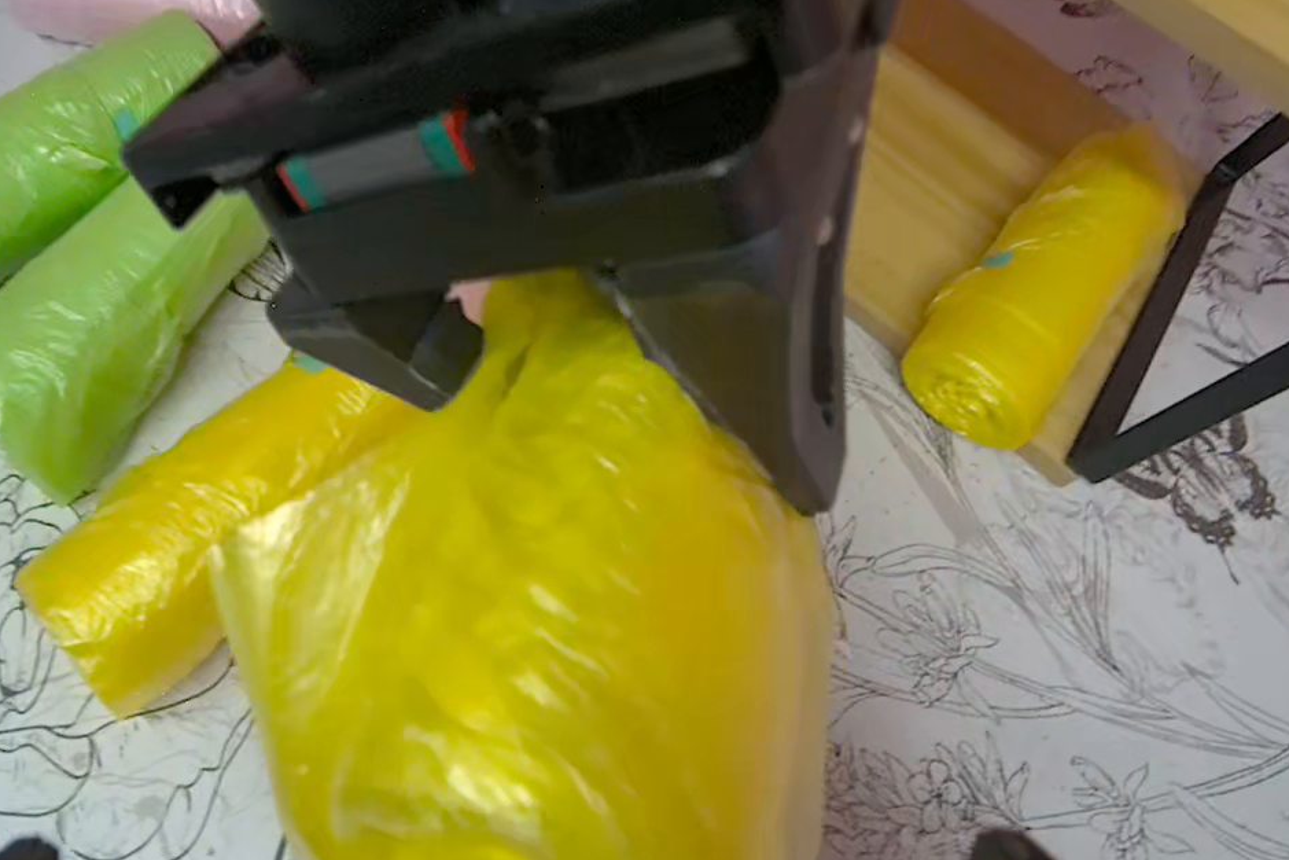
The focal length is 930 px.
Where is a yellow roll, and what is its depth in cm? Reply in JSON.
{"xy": [1016, 319], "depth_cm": 34.8}
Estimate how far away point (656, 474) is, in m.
0.120
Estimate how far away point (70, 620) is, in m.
0.257
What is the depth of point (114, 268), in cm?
30.7
